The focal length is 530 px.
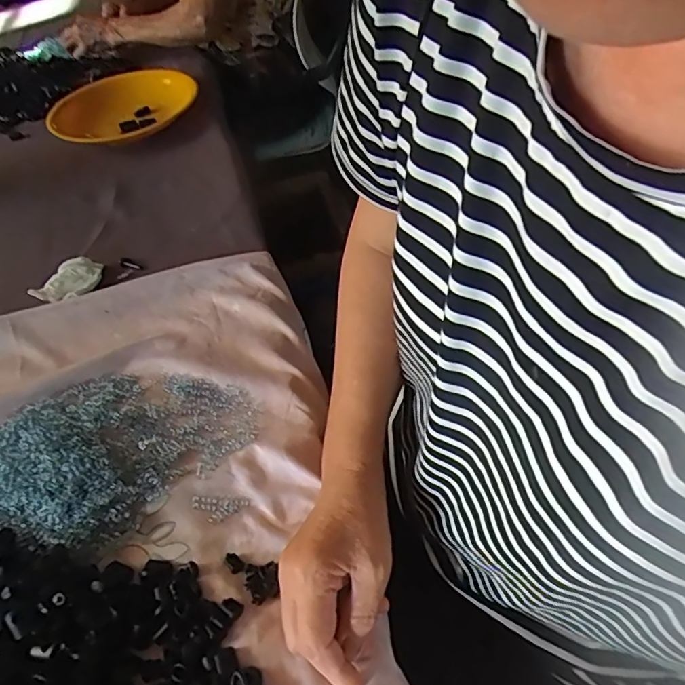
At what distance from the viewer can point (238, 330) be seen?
1.869ft

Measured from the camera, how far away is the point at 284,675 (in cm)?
35.5

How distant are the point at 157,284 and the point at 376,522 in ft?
1.27

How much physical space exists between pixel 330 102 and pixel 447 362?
97.0cm

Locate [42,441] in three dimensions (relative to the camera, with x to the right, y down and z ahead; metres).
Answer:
(-0.265, 0.088, 0.466)

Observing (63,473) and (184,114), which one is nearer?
(63,473)

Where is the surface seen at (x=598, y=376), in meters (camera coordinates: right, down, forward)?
(0.098, 0.013, 0.203)

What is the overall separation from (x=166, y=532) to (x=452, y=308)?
310 mm

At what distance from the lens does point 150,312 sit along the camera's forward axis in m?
0.59

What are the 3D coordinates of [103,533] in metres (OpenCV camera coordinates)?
(-0.192, 0.153, 0.423)

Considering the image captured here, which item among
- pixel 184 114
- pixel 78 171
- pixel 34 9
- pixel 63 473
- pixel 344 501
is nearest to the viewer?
pixel 344 501

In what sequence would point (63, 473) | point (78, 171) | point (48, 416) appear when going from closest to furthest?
point (63, 473) < point (48, 416) < point (78, 171)

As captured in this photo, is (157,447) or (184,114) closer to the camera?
(157,447)

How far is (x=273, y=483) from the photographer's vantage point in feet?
1.46

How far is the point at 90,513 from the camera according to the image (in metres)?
0.42

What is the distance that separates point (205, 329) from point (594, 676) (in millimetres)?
458

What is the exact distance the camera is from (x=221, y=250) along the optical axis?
0.63 metres

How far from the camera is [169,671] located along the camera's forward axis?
359 millimetres

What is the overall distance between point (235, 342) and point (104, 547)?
22.6 centimetres

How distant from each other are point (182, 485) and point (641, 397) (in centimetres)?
36.9

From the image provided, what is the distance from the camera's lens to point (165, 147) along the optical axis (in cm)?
78.8

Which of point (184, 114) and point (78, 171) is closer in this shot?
point (78, 171)

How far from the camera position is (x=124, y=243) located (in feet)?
2.19
